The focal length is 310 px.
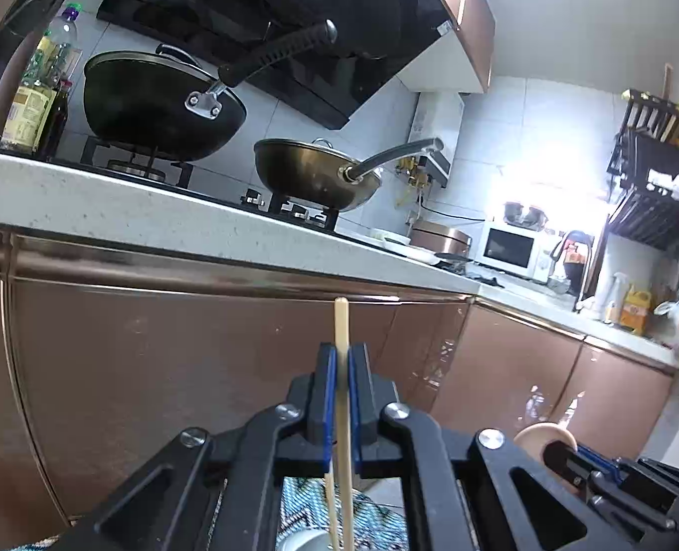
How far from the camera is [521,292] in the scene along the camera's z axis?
52.75 inches

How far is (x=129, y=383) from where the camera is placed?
0.702 feet

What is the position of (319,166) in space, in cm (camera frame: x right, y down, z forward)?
(-4.1, -22.3, 59.7)

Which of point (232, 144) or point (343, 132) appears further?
point (343, 132)

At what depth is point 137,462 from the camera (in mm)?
228

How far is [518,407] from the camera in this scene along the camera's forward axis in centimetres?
87.0

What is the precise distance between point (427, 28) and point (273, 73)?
50.9 cm

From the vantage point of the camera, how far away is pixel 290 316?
13.78 inches

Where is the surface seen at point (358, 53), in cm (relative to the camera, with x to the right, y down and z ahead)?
(4.9, -59.5, 66.1)

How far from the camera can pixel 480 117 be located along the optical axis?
1540mm

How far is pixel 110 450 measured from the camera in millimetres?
202

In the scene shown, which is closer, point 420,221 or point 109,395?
point 109,395

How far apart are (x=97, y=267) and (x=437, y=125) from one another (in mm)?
1521

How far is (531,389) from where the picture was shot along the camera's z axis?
2.796 feet

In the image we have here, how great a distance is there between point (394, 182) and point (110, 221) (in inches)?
55.04

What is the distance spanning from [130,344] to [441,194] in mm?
1712

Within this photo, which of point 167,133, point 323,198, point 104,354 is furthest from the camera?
point 323,198

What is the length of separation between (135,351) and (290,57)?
82.8 centimetres

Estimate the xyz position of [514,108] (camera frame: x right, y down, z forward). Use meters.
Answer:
(1.051, -0.998, 1.415)

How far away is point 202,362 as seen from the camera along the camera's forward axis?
0.892 feet

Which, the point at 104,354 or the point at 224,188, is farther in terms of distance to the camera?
the point at 224,188

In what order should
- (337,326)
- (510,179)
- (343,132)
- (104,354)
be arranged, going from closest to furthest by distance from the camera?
(337,326) → (104,354) → (343,132) → (510,179)

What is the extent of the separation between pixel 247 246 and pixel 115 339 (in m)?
0.146
